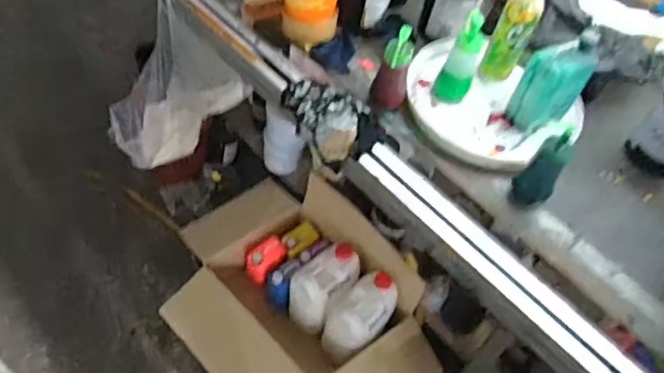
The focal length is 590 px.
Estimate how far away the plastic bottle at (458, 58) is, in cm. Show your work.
Edge pixels: (481, 13), (437, 101)
Actual size ≈ 16.8 cm
Size in the image = √((481 − 437)² + (101 − 13)²) = 98 px
Distance from the camera = focal length × actual size / size in the image = 590 × 16.8 / 98 = 101.1 cm
